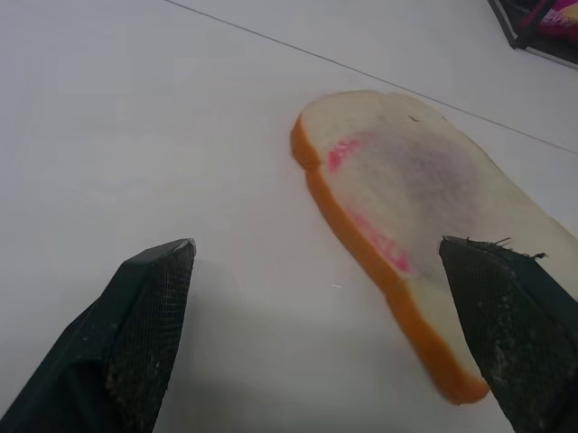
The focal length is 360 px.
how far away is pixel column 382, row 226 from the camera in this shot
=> Somewhere near 13.1cm.
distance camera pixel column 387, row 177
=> 14.8cm from the camera.
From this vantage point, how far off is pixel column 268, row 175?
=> I'd estimate 14.3cm.
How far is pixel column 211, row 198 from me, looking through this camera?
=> Depth: 12.9cm.
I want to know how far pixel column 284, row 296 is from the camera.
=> It's 11.6cm away.
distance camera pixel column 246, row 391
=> Roughly 9.5cm from the viewpoint.
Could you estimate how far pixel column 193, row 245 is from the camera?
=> Close to 10.7cm.
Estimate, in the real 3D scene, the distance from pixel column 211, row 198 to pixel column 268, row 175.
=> Looks like 2.6cm.
